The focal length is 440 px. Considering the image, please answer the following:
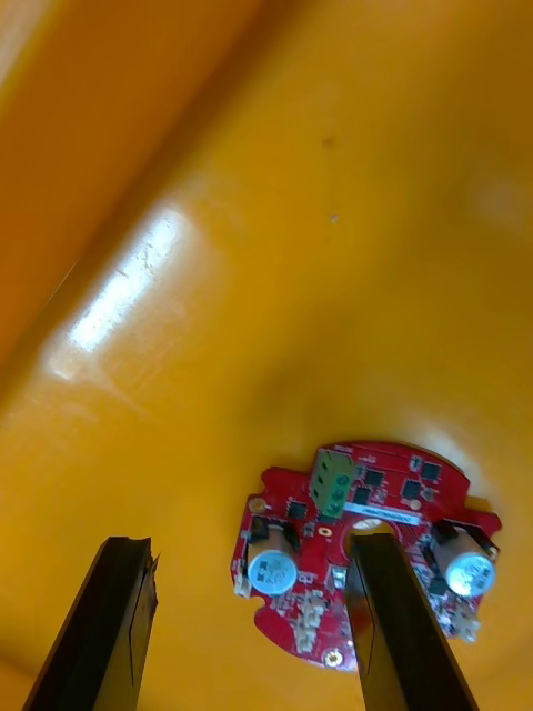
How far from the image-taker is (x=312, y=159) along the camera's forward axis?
0.392ft

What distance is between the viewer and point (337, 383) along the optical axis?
142 millimetres

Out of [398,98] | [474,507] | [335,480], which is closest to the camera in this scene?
[398,98]

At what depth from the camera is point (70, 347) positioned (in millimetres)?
140

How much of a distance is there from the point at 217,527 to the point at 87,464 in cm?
5.3

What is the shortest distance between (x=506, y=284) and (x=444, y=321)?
0.021 m

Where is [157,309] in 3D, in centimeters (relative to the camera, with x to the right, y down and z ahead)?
(-3.1, -1.1, 13.5)

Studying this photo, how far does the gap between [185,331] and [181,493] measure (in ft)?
0.204

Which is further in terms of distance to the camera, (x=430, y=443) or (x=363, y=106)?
(x=430, y=443)

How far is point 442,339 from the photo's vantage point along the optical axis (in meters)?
0.136

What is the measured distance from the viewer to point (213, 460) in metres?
0.153

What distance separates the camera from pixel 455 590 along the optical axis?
0.137 m

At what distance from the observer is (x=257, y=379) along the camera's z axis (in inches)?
5.61

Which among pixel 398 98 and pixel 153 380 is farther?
pixel 153 380

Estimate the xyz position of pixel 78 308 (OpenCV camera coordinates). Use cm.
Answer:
(-5.5, -1.1, 13.6)

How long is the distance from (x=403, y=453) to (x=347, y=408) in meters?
0.025

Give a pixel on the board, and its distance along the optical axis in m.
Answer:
(333, 533), 0.151 m

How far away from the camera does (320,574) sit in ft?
0.503
